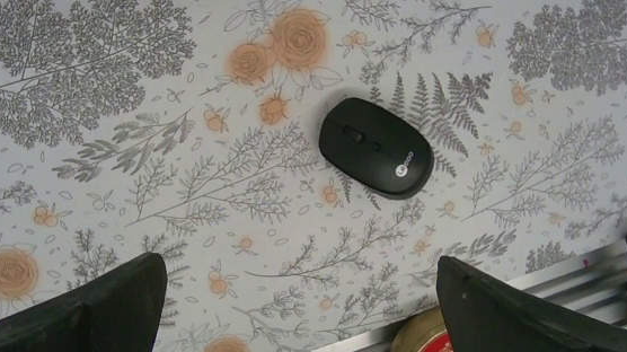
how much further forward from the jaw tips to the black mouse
17.1cm
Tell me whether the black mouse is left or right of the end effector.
right
